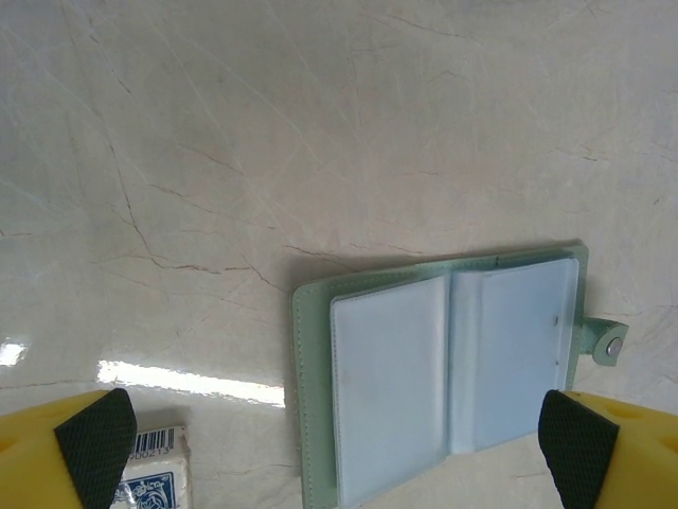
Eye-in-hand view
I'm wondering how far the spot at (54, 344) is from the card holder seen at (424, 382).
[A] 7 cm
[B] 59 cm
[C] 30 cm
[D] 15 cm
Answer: [D]
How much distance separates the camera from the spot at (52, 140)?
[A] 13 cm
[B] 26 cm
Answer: [A]
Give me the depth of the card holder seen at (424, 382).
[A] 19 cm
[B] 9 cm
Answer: [A]
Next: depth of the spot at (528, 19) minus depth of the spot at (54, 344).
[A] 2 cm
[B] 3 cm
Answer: [B]
